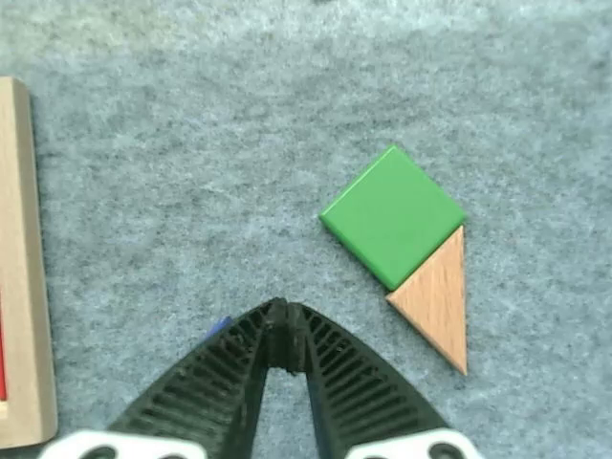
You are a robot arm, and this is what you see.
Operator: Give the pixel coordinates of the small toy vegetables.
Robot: No small toy vegetables in view
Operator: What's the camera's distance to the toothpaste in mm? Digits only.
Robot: Not in the image
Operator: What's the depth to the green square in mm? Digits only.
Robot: 140
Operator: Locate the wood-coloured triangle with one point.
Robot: <439, 300>
